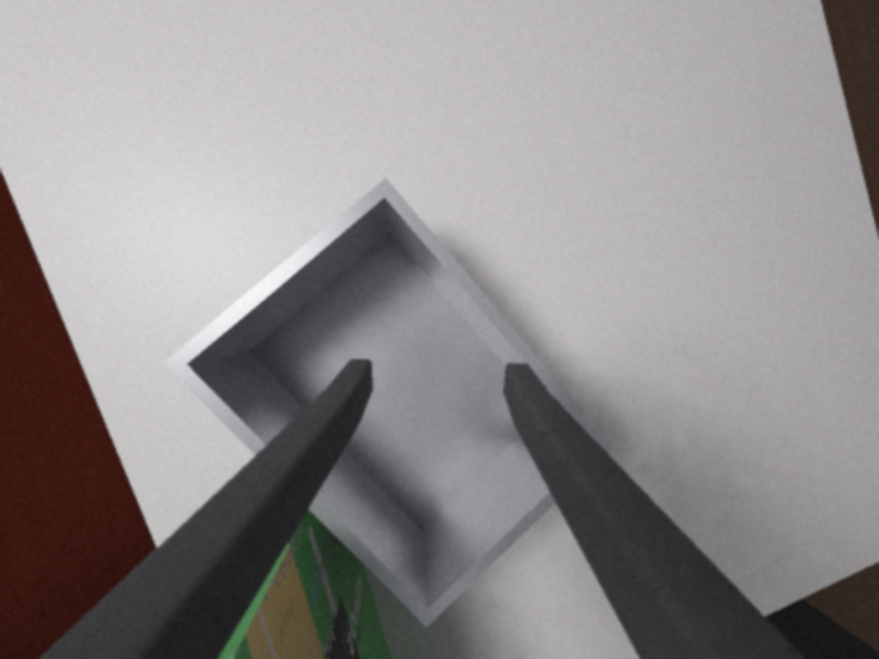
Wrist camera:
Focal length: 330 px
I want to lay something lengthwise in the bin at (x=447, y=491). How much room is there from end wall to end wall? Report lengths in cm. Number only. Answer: 16.8
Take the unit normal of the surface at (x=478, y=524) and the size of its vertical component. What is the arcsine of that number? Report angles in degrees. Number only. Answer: 0
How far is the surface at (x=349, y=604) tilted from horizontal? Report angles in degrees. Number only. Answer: 90
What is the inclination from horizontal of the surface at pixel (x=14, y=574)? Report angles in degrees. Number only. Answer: 90
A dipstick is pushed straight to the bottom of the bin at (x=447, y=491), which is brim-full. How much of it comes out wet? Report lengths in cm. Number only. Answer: 6.4
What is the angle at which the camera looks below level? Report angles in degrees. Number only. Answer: 83
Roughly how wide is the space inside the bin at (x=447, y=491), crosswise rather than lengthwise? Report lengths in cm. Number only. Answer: 12.0
